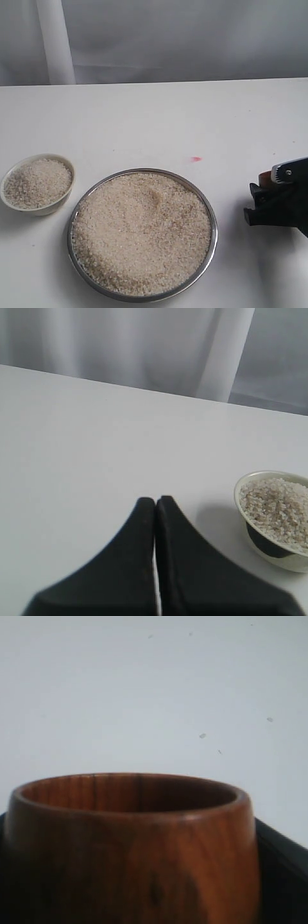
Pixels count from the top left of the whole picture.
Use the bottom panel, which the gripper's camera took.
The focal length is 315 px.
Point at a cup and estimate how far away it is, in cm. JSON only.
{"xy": [129, 840], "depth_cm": 6.7}
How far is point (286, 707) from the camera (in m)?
0.267
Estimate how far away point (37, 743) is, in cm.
19.9
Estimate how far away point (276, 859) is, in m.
0.083
